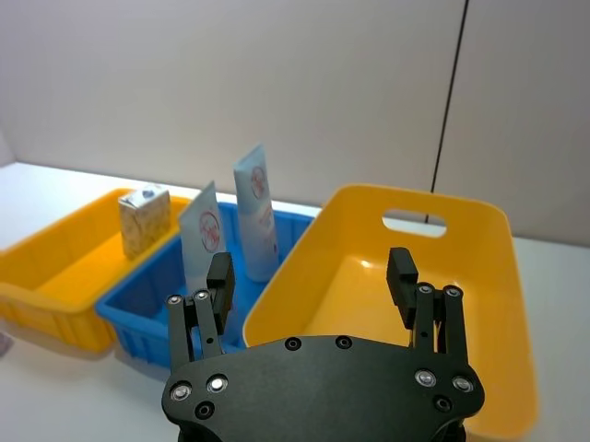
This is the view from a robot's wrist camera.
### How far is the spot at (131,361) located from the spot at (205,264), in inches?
6

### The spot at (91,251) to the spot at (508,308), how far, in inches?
21

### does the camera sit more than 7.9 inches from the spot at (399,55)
yes

